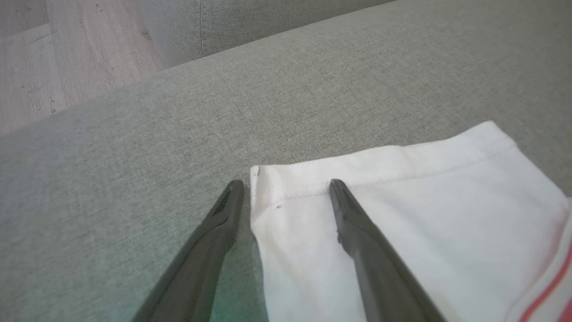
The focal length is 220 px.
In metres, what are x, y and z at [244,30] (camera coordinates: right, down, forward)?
(-0.048, -0.162, 0.250)

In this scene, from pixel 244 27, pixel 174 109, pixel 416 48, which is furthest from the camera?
pixel 244 27

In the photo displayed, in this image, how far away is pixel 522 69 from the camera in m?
0.16

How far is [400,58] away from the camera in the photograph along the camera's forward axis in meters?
0.15

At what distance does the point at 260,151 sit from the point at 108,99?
11.8 centimetres

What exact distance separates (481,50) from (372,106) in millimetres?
121

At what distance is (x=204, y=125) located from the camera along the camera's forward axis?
12.5cm

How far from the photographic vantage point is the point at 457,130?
0.413ft

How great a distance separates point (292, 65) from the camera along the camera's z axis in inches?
5.77

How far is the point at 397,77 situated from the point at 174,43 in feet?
0.89

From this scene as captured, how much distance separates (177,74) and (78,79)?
2.051 ft

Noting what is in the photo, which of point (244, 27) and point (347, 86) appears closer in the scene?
point (347, 86)

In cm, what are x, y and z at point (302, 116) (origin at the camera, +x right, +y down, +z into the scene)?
(1.0, -3.1, 12.5)

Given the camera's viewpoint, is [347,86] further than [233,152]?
Yes

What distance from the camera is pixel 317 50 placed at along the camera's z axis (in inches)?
6.06

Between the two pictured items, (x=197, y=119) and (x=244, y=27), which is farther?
(x=244, y=27)

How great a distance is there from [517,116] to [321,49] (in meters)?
0.14

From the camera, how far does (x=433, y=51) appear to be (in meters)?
0.16

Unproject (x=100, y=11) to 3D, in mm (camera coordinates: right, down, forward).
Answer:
(-563, -482, 624)

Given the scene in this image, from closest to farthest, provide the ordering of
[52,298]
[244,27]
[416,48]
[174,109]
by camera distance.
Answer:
[52,298]
[174,109]
[416,48]
[244,27]

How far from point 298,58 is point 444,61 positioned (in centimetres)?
10.6

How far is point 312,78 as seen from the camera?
14.0 cm

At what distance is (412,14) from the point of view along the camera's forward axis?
181mm
